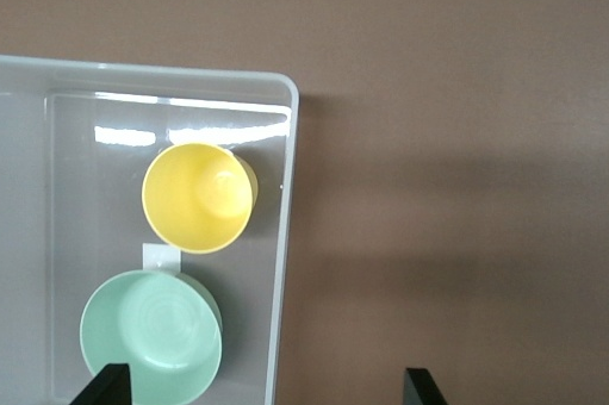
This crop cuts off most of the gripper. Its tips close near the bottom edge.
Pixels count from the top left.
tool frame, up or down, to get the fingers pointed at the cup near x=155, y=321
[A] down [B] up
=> A
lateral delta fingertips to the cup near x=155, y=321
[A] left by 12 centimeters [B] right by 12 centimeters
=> A
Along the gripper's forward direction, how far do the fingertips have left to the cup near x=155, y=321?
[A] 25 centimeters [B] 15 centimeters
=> A
